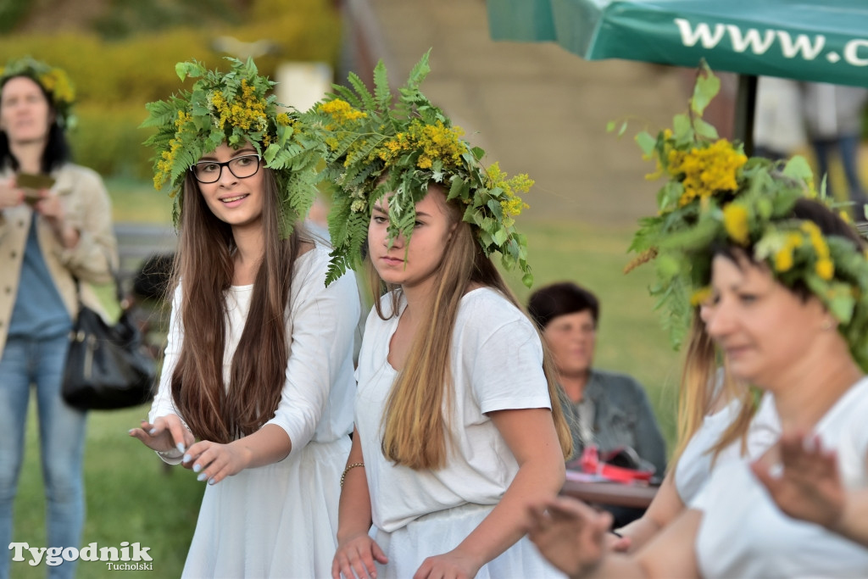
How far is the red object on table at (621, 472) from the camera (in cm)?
922.7
